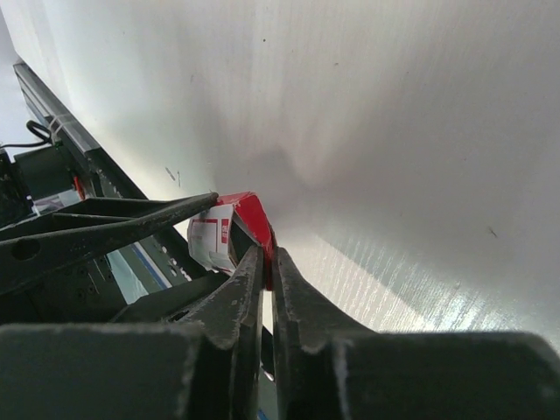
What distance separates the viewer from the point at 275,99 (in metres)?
0.14

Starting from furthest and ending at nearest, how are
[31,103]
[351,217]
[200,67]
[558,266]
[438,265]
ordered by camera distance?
1. [31,103]
2. [200,67]
3. [351,217]
4. [438,265]
5. [558,266]

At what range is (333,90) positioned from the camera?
0.12 m

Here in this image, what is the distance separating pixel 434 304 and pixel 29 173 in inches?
19.40

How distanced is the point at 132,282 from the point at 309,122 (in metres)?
0.39

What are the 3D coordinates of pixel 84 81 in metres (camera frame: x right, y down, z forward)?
(-0.181, -0.119, 0.342)

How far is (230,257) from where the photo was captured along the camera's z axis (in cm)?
15.9

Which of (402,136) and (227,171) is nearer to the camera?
(402,136)

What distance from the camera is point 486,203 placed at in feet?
0.31

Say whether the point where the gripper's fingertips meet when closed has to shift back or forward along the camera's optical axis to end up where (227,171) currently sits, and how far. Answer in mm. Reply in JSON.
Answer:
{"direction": "forward", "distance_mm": 43}

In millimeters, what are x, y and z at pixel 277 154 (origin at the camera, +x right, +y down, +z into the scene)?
(-1, -23, 154)

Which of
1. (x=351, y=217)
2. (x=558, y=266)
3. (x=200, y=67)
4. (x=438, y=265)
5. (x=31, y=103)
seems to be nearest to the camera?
(x=558, y=266)

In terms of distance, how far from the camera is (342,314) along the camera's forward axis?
3.25 inches

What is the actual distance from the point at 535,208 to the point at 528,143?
0.01 meters

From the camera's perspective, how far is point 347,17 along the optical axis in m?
0.11

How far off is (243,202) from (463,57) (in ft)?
0.30

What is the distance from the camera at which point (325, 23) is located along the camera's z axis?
112 millimetres

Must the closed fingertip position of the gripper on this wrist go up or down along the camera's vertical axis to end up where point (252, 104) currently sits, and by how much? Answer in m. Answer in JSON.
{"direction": "up", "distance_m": 0.061}

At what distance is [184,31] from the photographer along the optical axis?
0.577 ft

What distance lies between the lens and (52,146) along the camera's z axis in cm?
48.3

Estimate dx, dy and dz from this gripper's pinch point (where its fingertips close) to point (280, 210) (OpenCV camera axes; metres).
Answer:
(0.005, -0.017, 0.018)

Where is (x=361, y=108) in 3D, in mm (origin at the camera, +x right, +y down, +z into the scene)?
(25, -30, 114)

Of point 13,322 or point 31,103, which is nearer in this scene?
point 13,322

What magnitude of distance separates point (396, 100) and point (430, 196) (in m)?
0.03

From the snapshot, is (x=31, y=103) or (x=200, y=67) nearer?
(x=200, y=67)

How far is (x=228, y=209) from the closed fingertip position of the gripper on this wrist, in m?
0.03

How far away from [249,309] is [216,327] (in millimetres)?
14
